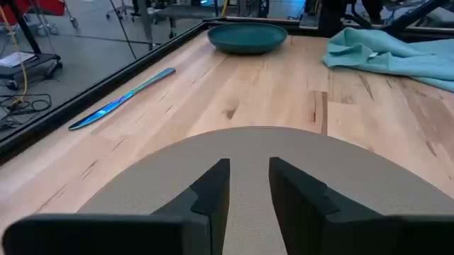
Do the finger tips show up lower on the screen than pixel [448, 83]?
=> yes
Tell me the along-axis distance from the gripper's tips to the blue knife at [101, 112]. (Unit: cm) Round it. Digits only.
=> 25
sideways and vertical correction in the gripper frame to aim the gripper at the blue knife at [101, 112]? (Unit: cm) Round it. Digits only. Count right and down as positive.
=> (-21, 4)
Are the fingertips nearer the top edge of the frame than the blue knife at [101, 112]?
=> no
